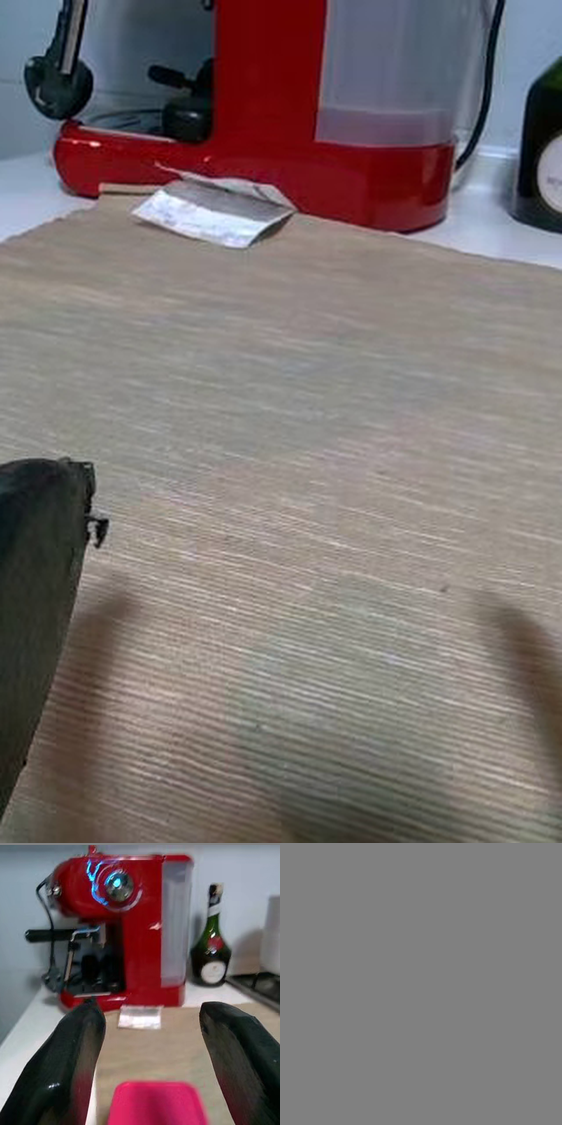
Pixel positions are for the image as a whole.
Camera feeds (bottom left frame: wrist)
Check if the spot at pixel (101, 1093) is closer to camera than the spot at pixel (119, 874).
Yes.

Which is more close to camera, the pink lid at (155, 1102) or the spot at pixel (24, 1035)?
The pink lid at (155, 1102).

the camera and the spot at pixel (101, 1109) less than 200 mm apart?
No.

What's farther from the viewpoint: the spot at pixel (96, 1006) or the spot at pixel (6, 996)?
The spot at pixel (6, 996).

Please tell me the depth of the spot at pixel (237, 1035) as seen from the camera. (Unit: mm) A rough figure will do.
71 mm.

For the log: distance between the spot at pixel (101, 1109) and the pink lid at (155, 1102) (mm)? A rough figure will do.
101 mm.

